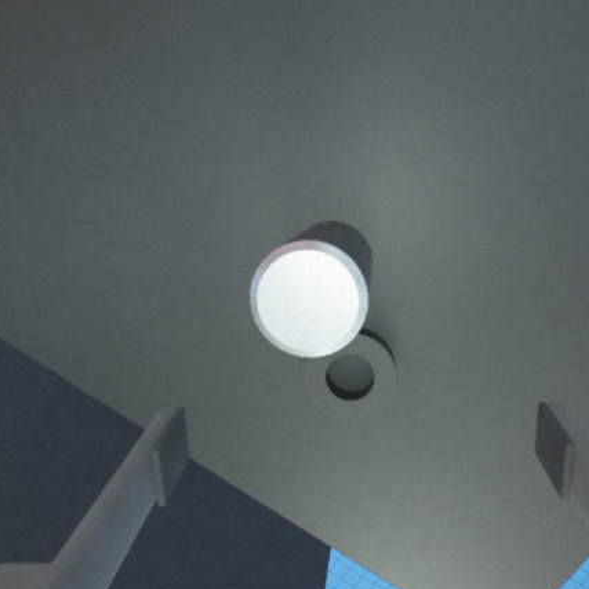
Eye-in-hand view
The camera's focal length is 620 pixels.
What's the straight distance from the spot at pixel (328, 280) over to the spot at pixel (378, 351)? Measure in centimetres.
13.3 cm

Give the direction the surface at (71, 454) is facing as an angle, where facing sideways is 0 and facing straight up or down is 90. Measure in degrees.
0°

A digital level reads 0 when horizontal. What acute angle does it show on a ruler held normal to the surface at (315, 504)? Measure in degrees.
90°

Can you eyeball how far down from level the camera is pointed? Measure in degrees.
77°

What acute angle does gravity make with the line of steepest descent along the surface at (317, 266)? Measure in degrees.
90°

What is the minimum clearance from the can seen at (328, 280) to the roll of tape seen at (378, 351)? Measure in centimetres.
1.7 cm

